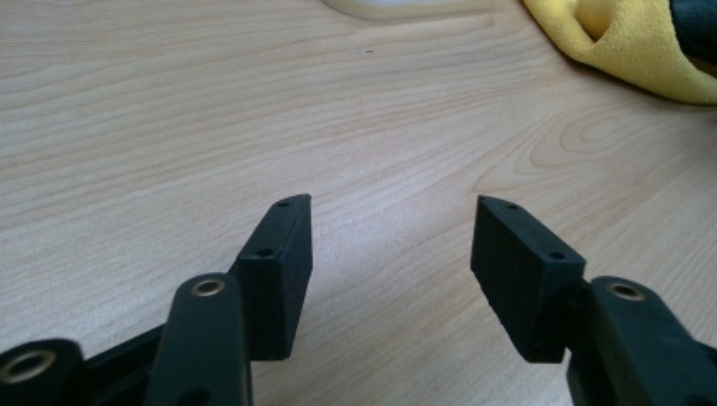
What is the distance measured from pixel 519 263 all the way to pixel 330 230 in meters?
0.075

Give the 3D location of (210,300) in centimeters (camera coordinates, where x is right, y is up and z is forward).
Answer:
(-2.5, -1.6, 6.2)

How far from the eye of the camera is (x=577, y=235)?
16.5 cm

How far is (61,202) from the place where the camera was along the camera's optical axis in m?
0.119

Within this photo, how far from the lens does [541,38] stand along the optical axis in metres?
0.291

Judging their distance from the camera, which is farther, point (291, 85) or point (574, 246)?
point (291, 85)

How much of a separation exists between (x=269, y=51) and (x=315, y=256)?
0.124m

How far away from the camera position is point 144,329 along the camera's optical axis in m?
0.103

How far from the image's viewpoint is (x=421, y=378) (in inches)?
4.42

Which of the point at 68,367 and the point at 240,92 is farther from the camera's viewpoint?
the point at 240,92

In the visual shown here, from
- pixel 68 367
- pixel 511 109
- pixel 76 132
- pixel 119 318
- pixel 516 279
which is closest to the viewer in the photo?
pixel 68 367

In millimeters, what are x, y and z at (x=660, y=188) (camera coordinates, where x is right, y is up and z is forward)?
(168, 8, 203)

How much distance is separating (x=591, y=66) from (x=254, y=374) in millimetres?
313

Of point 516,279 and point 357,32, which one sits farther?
point 357,32

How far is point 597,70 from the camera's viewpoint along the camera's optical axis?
27.9cm

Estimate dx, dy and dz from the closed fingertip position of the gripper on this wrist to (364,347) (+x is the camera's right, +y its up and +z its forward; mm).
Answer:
(-8, -37, 0)

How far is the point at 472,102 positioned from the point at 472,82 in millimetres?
22

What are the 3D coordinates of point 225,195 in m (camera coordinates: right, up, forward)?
(-0.049, 0.003, 0.136)

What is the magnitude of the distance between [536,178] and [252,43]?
16.4cm

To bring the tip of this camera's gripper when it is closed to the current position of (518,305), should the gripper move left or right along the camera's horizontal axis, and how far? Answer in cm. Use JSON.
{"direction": "right", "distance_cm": 2.4}

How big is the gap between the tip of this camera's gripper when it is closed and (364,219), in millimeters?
31

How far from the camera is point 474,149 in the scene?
185 millimetres

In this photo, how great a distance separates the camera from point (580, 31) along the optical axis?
27.1 cm

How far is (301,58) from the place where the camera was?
19.8 cm

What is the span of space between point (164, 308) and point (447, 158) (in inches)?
5.22

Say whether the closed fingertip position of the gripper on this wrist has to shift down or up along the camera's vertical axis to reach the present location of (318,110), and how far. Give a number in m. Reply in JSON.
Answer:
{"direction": "up", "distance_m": 0.052}

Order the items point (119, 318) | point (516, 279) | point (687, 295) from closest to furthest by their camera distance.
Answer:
1. point (516, 279)
2. point (119, 318)
3. point (687, 295)
